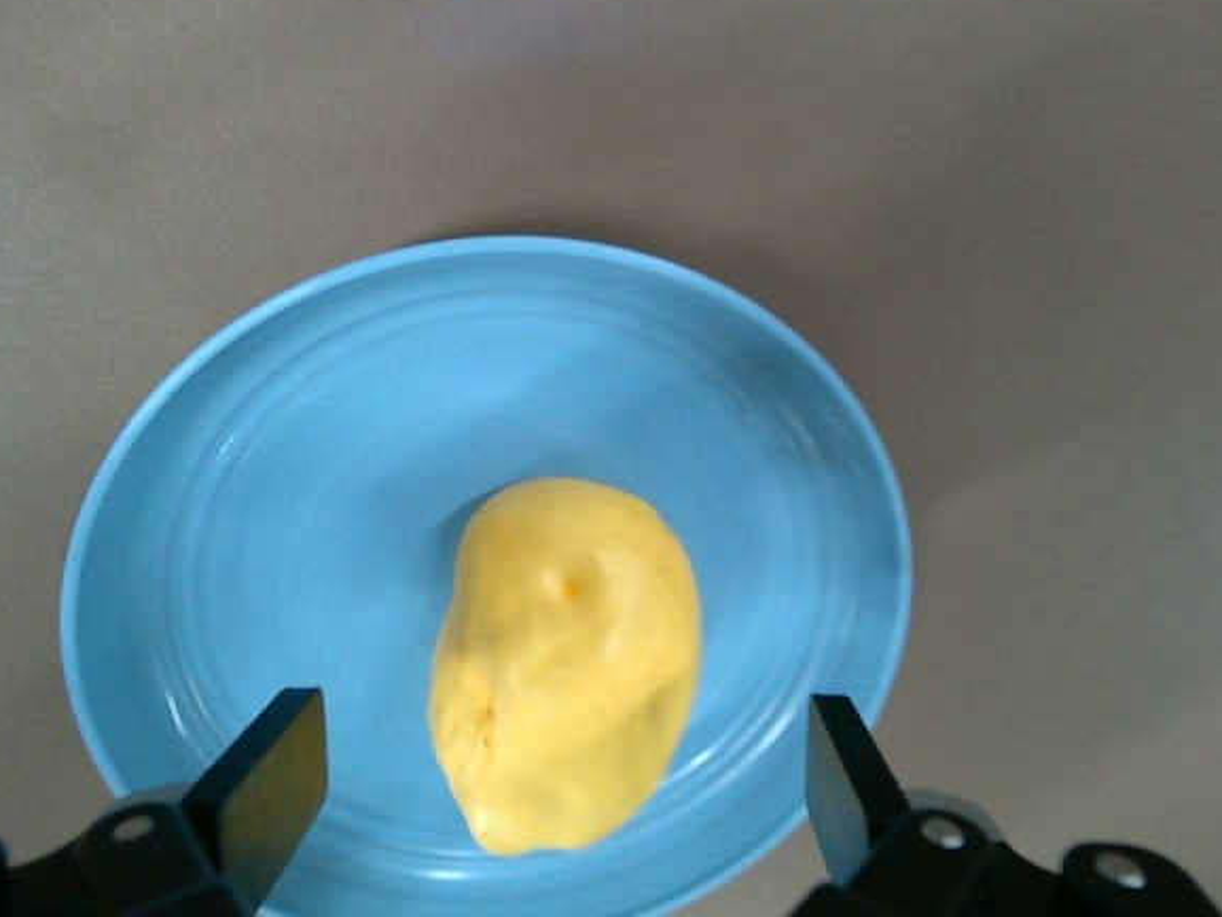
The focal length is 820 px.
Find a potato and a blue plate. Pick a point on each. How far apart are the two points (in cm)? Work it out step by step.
Potato: at (564, 666), depth ≈ 17.7 cm
Blue plate: at (265, 515), depth ≈ 19.5 cm
Offset across the image ≈ 7.9 cm
Depth offset = 19.5 - 17.7 = 1.8 cm
Total distance = sqrt(offset across the image^2 + depth offset^2) = sqrt(7.9^2 + 1.8^2) = 8.1 cm
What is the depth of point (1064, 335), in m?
0.22
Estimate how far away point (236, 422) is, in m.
0.18
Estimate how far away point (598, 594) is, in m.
0.18
